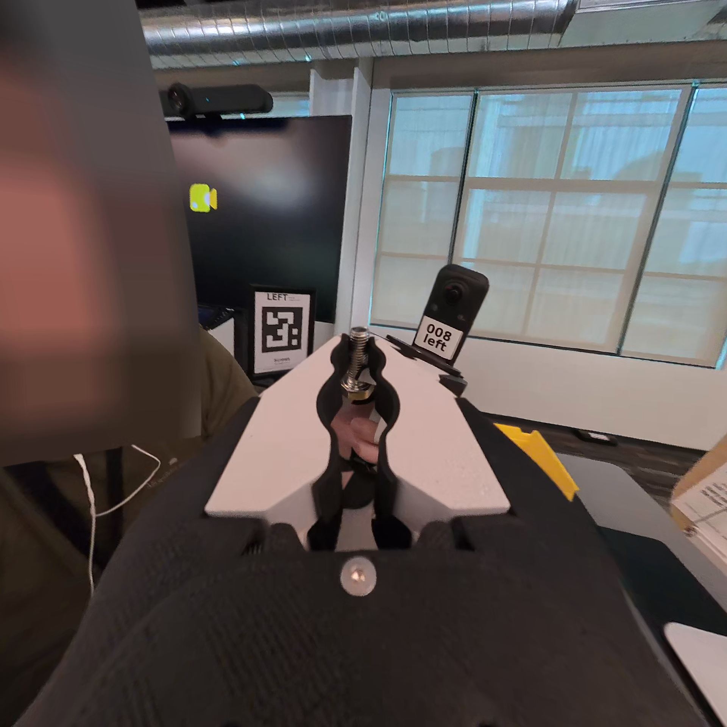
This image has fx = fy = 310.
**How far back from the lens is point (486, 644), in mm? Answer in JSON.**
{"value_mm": 43}

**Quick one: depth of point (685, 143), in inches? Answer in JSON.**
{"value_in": 91.5}

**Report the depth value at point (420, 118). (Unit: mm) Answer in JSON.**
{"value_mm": 2699}

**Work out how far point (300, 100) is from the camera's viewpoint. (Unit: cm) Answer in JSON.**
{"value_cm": 284.6}

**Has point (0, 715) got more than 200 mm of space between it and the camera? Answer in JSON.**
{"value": true}

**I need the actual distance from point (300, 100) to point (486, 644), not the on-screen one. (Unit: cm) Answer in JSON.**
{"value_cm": 380.0}

